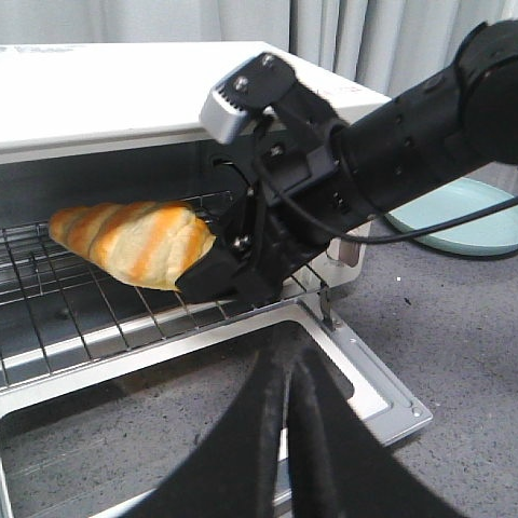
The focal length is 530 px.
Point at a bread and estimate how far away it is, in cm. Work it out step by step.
Location: (133, 244)
Edge pixels: (132, 203), (132, 285)
Span in pixels = 285 - 203 = 82 px
True span ≈ 6.0 cm
Depth = focal length × true span / span in pixels = 530 × 6.0 / 82 = 38.8 cm
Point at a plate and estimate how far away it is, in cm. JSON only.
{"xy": [469, 234], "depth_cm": 65.1}
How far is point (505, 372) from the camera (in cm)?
45.5
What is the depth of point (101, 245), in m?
0.366
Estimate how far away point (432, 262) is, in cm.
59.7
